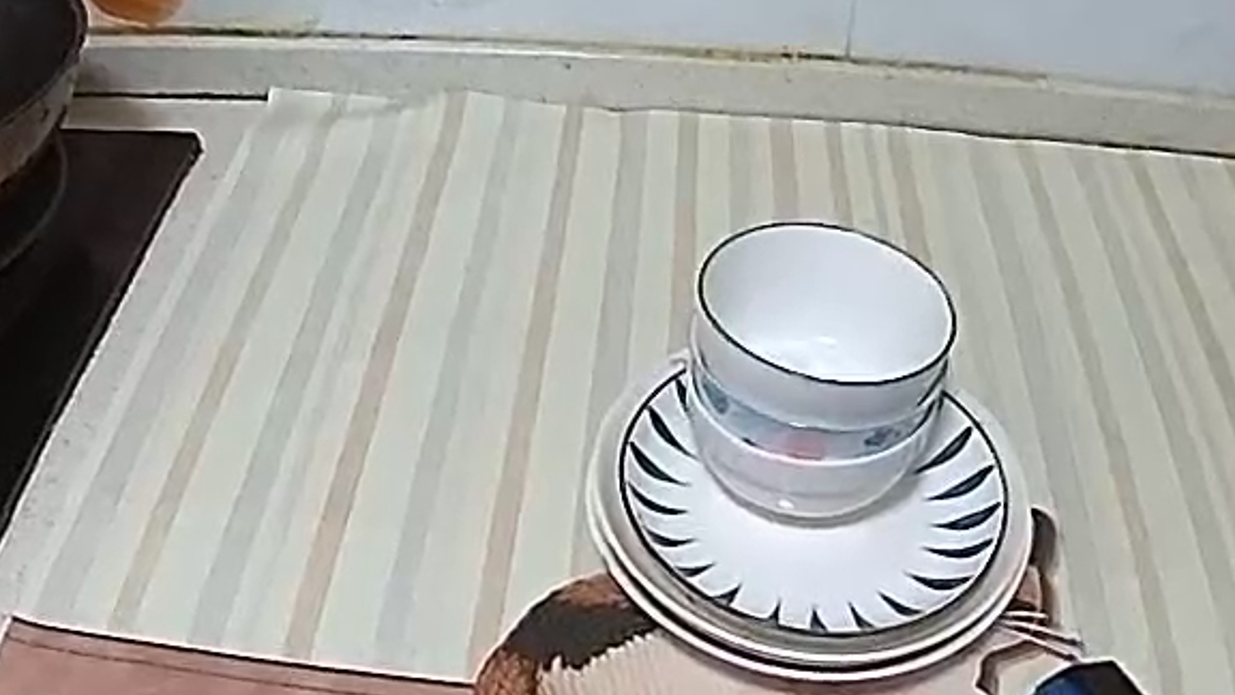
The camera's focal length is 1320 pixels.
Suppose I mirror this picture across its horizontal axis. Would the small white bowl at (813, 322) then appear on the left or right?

right

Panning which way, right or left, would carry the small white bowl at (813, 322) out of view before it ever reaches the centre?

left

